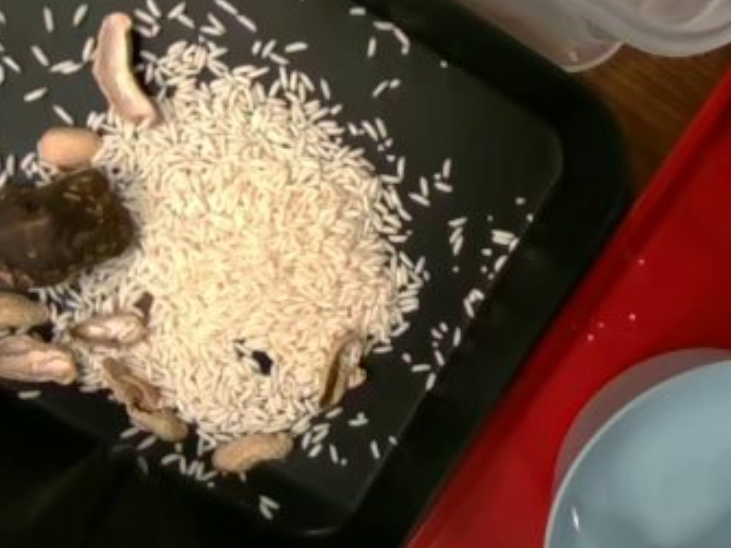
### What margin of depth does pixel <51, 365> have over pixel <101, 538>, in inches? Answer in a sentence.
The depth gap between pixel <101, 538> and the farther pixel <51, 365> is 6.2 inches.

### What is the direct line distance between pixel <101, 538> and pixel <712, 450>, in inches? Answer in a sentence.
The Euclidean distance from pixel <101, 538> to pixel <712, 450> measures 8.4 inches.

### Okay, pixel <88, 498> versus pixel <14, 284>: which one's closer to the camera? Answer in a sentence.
From the camera's viewpoint, the closer of pixel <88, 498> and pixel <14, 284> is pixel <88, 498>.

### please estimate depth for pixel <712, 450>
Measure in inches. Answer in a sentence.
Pixel <712, 450> has a depth from the camera of 9.3 inches.

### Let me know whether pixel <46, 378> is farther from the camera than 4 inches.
Yes.

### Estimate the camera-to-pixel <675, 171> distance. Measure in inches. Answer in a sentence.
The z-distance from the camera to pixel <675, 171> is 8.4 inches.

